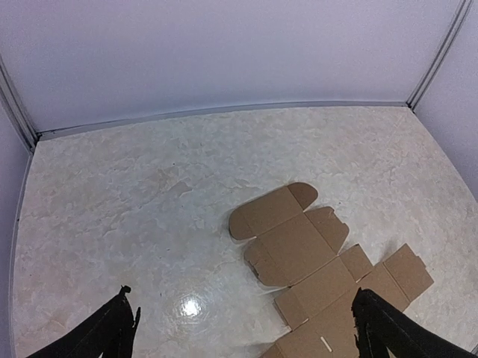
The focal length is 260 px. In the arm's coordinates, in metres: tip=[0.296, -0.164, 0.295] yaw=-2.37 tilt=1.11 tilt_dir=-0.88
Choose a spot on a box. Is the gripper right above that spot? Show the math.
Box: at (293, 253)
Where the gripper would land: (213, 339)
Gap right in the picture ≈ 0.128 m
Gap up in the picture ≈ 0.138 m
Picture right, in the arm's axes = (cos(yaw), sin(yaw)) = (cos(-2.37), sin(-2.37)) = (-0.717, -0.697)
Picture up, in the arm's axes = (-sin(yaw), cos(yaw)) = (0.697, -0.717)
Move = gap right × picture right + gap up × picture up = 0.128 × (-0.717, -0.697) + 0.138 × (0.697, -0.717) = (0.004, -0.188) m
New position = tip + move = (0.296, -0.164) + (0.004, -0.188) = (0.300, -0.352) m
Distance to move = √(0.004² + (-0.188)²) = 0.188 m
Lined up (within 0.02 m)? 0.188 ≥ 0.02, so no
